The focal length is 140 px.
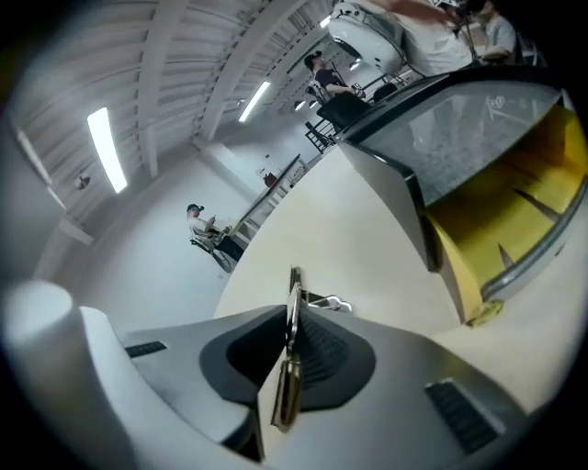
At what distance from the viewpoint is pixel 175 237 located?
6.818ft

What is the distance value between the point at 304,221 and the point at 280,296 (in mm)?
162

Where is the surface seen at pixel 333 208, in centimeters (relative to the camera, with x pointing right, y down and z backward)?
(7.1, -4.8, -23.6)

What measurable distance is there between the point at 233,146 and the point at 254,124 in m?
1.413

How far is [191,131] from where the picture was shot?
221.7 centimetres

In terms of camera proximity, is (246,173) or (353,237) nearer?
(353,237)

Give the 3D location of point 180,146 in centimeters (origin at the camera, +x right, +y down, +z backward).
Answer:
(-258.8, -205.4, -229.0)

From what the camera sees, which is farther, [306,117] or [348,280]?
[306,117]

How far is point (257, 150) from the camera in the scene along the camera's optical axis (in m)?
3.661

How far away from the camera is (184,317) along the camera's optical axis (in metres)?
1.848

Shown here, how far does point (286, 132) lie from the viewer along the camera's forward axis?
433.1 cm

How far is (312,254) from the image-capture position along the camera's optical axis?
0.656ft

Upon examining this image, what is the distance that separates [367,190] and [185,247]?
2.922 metres

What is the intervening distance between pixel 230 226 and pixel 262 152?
2.812m

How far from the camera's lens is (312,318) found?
0.079 m

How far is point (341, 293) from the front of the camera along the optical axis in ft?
0.409

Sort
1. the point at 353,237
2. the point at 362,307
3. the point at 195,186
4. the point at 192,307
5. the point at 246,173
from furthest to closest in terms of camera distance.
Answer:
the point at 246,173, the point at 195,186, the point at 192,307, the point at 353,237, the point at 362,307
